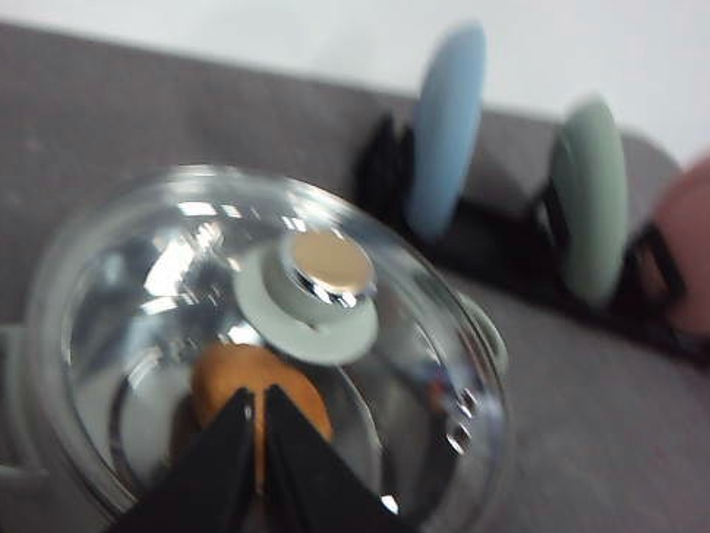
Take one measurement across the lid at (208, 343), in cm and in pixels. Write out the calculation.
True size ≈ 24.1 cm
Edges: (28, 324), (497, 374)
Size in pixels = √((497 - 28)² + (374 - 324)²) = 472 px
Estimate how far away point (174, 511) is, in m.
0.083
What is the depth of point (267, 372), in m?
0.359
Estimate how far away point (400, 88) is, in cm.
91.1
